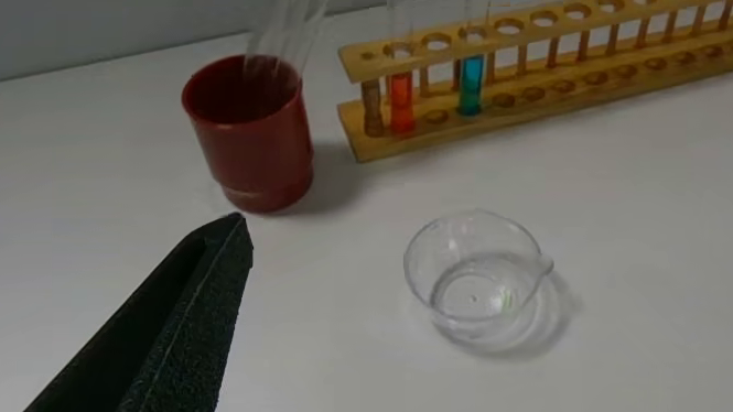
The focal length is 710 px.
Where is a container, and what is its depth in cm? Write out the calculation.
Pixel: (477, 279)
Edges: (408, 249), (535, 298)
Apparent size = √((535 − 408)² + (298 − 249)²) = 136 px
Real size ≈ 9.1 cm
Distance = focal length × real size ÷ apparent size = 710 × 9.1 ÷ 136 = 47.5 cm
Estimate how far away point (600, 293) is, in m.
0.478
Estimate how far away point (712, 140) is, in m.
0.572
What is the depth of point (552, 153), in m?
0.563
